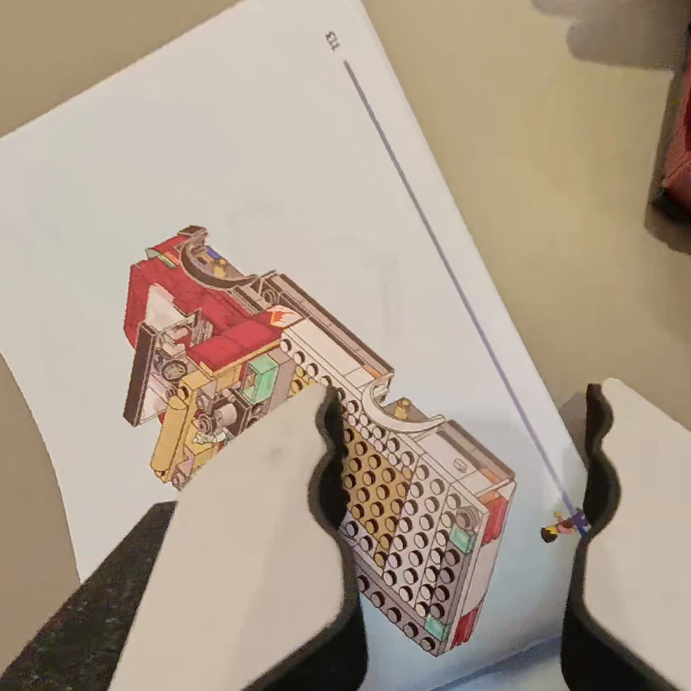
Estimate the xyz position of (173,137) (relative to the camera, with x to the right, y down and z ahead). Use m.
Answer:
(-0.041, -0.051, 0.170)

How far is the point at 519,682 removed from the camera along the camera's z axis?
134 millimetres

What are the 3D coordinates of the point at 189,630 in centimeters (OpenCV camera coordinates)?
(-1.9, 3.6, 7.1)

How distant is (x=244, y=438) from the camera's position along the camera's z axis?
0.362 ft

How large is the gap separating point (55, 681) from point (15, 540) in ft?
0.436

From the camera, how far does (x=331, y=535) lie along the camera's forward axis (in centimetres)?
8.5

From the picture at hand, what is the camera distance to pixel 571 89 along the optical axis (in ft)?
0.478

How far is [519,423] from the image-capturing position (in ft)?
0.420

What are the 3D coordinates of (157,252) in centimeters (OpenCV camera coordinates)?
(-4.6, -2.2, 17.0)

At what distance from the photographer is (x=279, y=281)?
0.159m

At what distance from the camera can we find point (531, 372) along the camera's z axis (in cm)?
13.2

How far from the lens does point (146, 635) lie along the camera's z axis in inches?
2.83

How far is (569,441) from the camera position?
0.136 m
